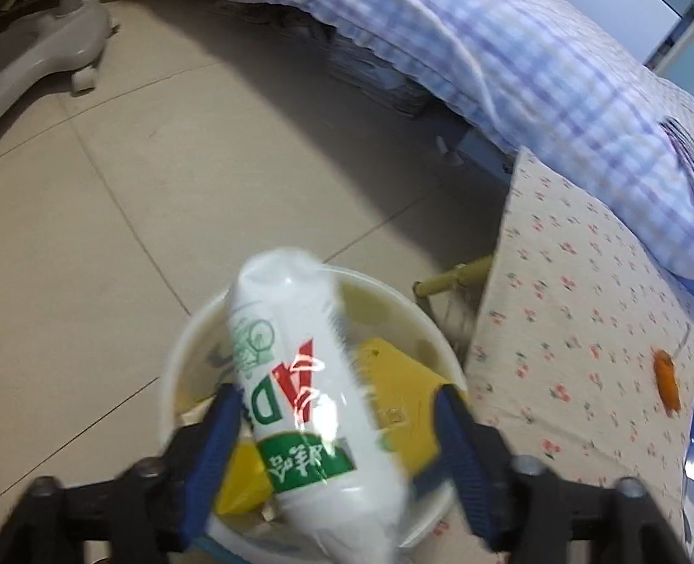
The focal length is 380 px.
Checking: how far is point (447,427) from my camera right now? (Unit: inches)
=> 3.7
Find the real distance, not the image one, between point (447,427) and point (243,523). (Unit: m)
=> 0.143
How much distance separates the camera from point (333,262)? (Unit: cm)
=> 62.1
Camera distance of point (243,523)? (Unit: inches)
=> 6.7
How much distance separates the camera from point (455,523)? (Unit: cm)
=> 18.7
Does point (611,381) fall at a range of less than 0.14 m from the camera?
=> No
